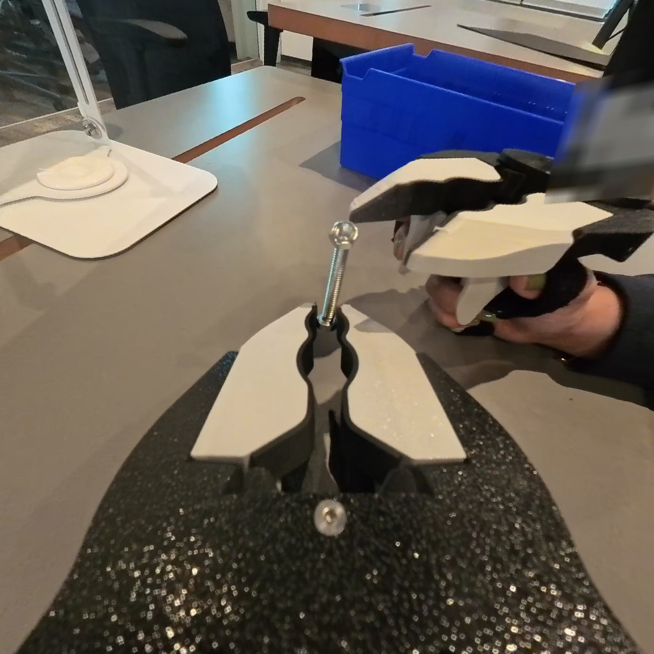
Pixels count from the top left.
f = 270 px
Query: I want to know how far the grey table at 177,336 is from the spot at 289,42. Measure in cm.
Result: 447.6 centimeters.
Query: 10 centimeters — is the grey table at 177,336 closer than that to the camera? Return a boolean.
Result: False
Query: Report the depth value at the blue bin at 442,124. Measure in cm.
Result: 27.4 centimeters.
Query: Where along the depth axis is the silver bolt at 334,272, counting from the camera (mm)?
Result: 114 millimeters.
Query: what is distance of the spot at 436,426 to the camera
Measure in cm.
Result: 7.1 centimeters.
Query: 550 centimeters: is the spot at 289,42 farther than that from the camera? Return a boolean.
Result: False
